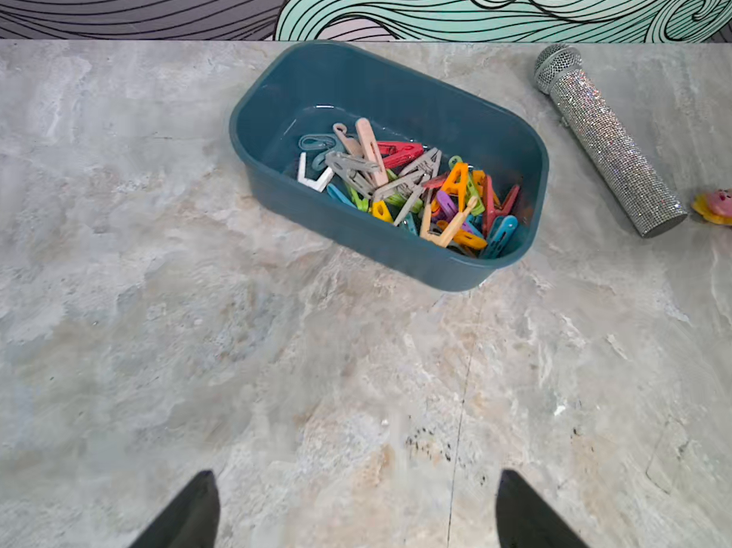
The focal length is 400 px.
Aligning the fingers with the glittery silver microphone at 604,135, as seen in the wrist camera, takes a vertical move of 0.2 centimeters up.
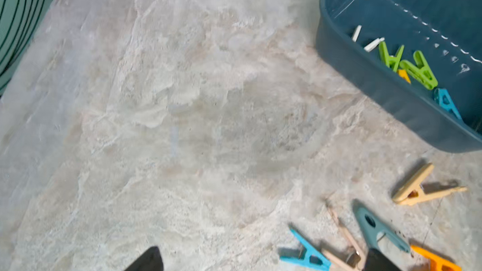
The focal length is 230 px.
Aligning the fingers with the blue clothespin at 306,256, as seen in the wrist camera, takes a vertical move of 11.4 centimeters down.
